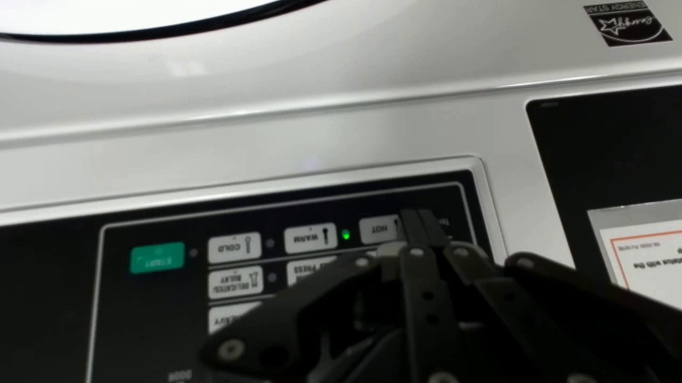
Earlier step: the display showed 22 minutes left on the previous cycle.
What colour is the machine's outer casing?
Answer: white
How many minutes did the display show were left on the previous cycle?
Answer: 22 minutes
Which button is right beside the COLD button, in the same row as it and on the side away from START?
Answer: The WARM button is next to the COLD button.
The HOT button near (375, 230) — depth, in metres? Roughly is fine. Digits only.
Answer: 0.17
distance the HOT button near (375, 230) and the spot at (272, 193)
I need it in metres. Roughly is fine. Digits only.
Answer: 0.05
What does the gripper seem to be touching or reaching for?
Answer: the HOT button
